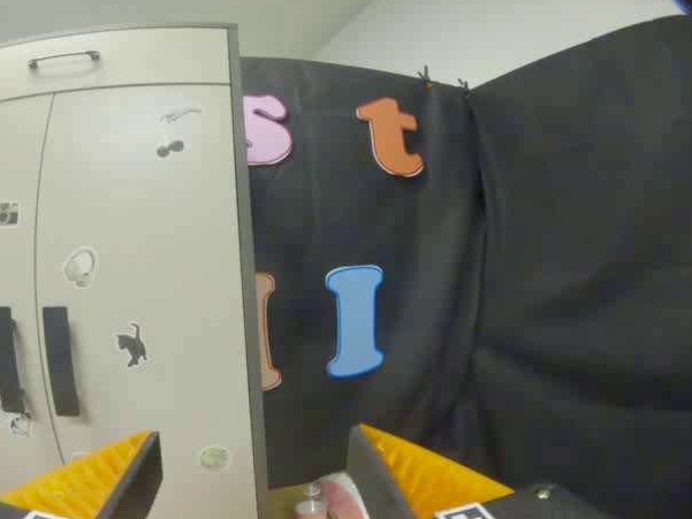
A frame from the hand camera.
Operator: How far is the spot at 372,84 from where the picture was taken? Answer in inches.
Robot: Roughly 41.7 inches.
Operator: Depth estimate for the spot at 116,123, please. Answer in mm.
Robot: It's about 427 millimetres away.
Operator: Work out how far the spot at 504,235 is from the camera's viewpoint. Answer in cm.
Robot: It's roughly 104.0 centimetres from the lens.
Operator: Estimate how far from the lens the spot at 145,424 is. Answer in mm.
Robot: Depth: 420 millimetres.
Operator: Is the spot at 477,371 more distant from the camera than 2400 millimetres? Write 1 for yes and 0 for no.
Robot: 0
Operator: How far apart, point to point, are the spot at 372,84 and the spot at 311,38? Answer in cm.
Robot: The distance is about 194.2 centimetres.
